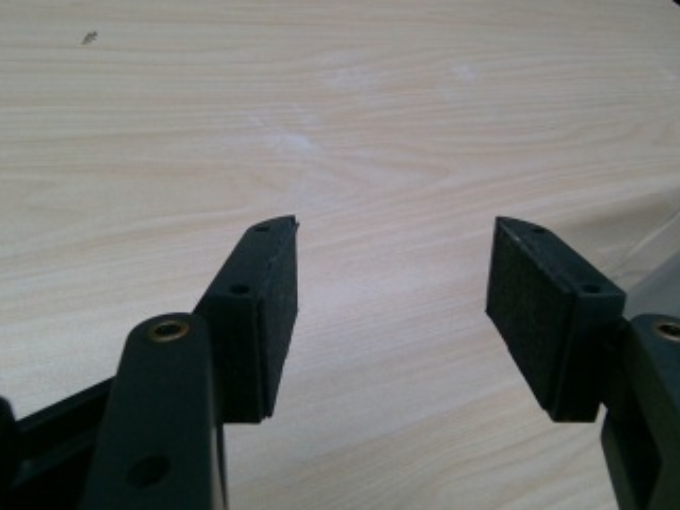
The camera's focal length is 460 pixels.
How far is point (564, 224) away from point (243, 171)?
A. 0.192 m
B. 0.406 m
A.

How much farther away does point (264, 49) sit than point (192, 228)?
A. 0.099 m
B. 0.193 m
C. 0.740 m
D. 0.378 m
A.

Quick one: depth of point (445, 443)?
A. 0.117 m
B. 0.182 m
B.

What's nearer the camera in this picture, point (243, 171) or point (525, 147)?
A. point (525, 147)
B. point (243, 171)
B.

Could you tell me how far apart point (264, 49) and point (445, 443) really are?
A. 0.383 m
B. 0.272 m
B.

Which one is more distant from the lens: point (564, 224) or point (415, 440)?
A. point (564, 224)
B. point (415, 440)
A.

